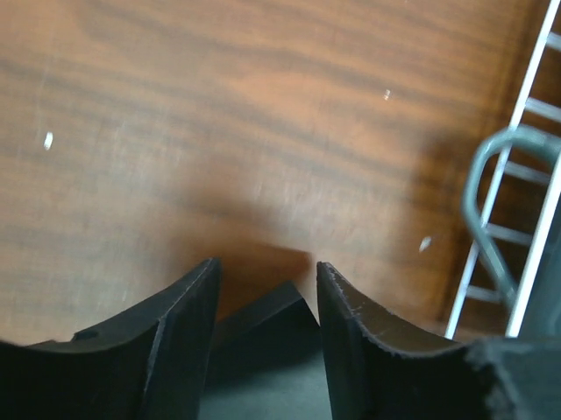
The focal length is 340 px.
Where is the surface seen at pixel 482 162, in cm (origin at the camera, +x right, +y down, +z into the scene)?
(8.3, -2.1, 14.3)

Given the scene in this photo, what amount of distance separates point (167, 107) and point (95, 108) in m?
0.028

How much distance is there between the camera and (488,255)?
0.141 meters

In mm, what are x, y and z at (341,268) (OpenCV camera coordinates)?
(26, 26, 162)

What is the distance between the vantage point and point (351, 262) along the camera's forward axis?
0.162 m

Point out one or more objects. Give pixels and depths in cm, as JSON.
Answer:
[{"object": "switch", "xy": [264, 328], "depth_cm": 12.8}]

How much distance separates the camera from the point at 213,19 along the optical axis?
0.141 meters

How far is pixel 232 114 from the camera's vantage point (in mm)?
146

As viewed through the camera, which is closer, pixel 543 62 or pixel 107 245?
pixel 107 245

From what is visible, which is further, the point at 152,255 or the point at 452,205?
the point at 452,205

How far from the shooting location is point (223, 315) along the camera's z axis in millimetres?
153

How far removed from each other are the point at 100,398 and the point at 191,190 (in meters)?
0.100

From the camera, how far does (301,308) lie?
0.420ft

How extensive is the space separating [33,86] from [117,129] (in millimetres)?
34

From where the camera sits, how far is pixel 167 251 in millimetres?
146

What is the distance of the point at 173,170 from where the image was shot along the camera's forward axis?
0.144 m

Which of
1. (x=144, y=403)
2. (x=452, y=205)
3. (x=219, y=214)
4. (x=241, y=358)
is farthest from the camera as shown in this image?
(x=452, y=205)

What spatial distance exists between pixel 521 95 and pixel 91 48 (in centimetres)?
18.8
